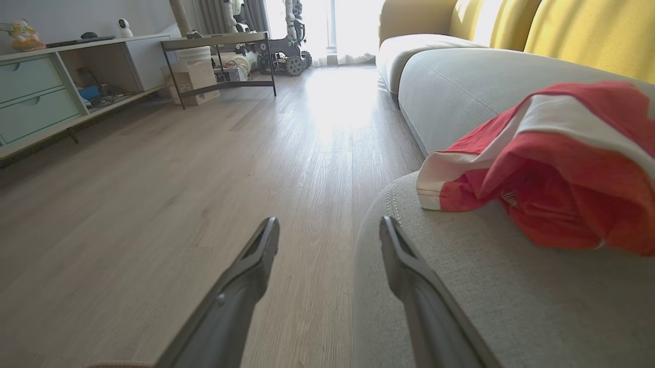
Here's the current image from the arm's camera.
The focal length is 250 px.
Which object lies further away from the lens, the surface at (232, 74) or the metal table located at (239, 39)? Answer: the surface at (232, 74)
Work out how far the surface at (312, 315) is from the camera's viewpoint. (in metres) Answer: roughly 0.528 m
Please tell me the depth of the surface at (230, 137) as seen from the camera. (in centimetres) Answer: roughly 141.3 cm
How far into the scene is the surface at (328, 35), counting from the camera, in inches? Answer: roughly 128.8 in
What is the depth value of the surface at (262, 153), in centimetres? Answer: roughly 120.8 cm
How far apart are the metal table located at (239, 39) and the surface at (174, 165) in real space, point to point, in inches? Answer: roughly 44.2 in
